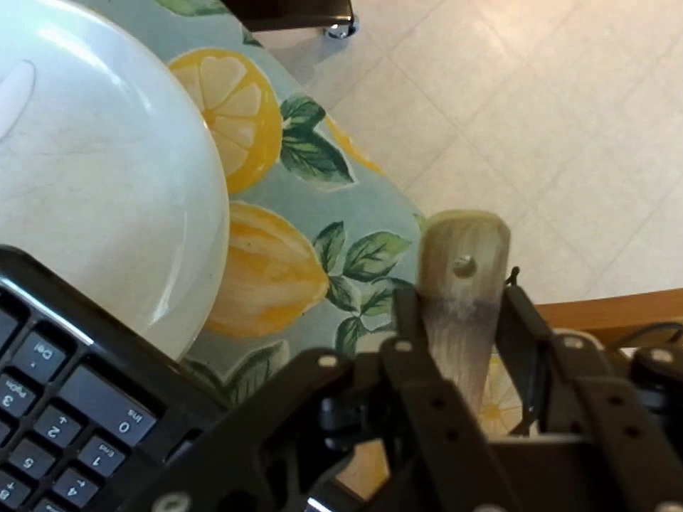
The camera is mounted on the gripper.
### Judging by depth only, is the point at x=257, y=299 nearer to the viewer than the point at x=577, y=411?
no

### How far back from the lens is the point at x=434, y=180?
around 1.114 m

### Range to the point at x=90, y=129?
around 0.268 m

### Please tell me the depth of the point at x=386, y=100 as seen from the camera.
around 1.109 m

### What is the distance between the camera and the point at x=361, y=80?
around 1.103 m

